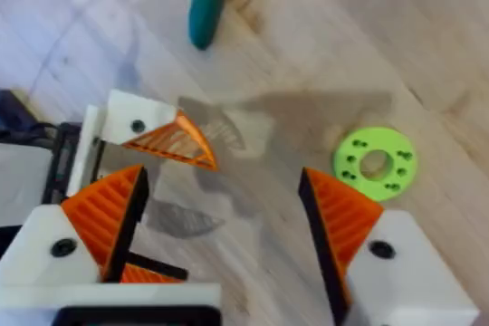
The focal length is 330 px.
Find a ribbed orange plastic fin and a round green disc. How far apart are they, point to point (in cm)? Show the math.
Ribbed orange plastic fin: pixel (165, 145), depth ~ 28.8 cm
Round green disc: pixel (385, 186), depth ~ 38.8 cm
Gap across the image ~ 24.7 cm
Depth gap = 38.8 - 28.8 = 10.0 cm
Distance = sqrt(gap across the image**2 + depth gap**2) = sqrt(24.7**2 + 10.0**2) = 26.6 cm
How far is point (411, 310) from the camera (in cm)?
9.1
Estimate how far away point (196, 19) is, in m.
0.371
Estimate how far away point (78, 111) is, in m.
0.443
